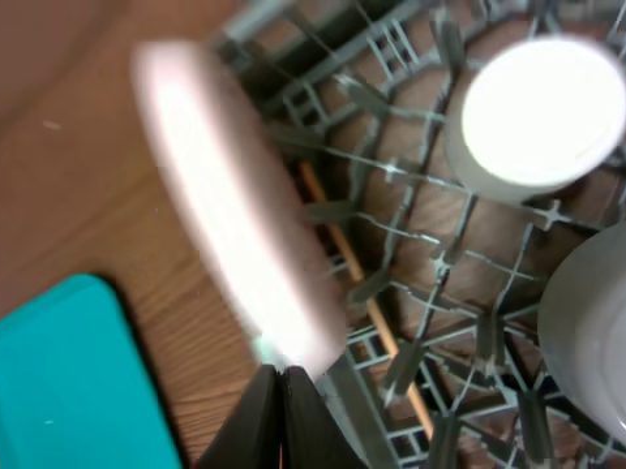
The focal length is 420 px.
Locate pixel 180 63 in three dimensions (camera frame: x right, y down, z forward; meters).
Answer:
(-0.051, -0.066, 0.158)

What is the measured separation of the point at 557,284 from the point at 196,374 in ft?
1.007

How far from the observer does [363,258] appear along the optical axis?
318mm

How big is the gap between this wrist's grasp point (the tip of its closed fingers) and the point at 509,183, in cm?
13.7

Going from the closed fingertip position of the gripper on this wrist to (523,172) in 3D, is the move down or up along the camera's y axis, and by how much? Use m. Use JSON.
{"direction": "up", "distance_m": 0.059}

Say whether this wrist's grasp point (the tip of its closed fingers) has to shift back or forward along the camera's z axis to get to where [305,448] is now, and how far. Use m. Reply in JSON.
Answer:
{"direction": "back", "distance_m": 0.034}

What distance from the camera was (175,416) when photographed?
0.405 metres

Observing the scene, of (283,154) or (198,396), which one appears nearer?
(283,154)

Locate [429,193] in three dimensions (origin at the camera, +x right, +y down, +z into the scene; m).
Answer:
(0.080, -0.028, 0.299)

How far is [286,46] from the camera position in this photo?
0.266 meters

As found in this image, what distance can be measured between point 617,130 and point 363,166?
16.7 centimetres

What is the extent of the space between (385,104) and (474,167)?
0.374ft

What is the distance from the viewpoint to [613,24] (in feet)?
0.796

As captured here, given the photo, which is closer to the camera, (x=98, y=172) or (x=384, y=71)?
(x=384, y=71)

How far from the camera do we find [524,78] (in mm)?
169

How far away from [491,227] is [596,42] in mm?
118

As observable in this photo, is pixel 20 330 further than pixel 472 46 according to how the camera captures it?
Yes

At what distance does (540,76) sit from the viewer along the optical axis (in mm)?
167

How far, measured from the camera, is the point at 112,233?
1.389 ft

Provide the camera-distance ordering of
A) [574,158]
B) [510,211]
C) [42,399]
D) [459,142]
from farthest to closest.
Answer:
[42,399], [510,211], [459,142], [574,158]

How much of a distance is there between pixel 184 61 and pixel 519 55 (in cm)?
12.9

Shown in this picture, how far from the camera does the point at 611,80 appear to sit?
161 millimetres

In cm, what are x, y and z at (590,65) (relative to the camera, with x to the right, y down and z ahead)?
(10.1, -6.2, 16.2)

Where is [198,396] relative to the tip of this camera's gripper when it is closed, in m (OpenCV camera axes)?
(-0.100, 0.119, 0.298)

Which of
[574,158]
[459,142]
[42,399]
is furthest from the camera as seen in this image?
[42,399]

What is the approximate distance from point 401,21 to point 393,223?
0.136 m

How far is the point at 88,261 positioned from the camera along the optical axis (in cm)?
44.0
